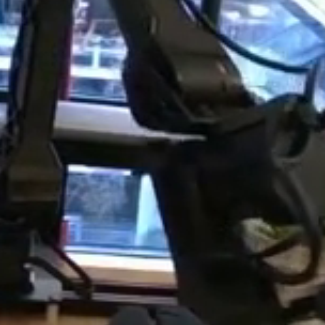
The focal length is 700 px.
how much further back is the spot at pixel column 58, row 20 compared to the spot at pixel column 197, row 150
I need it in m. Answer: 0.183
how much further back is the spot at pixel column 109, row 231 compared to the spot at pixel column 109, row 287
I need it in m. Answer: 2.563
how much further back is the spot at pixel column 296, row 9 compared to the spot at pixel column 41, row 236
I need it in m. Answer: 2.910
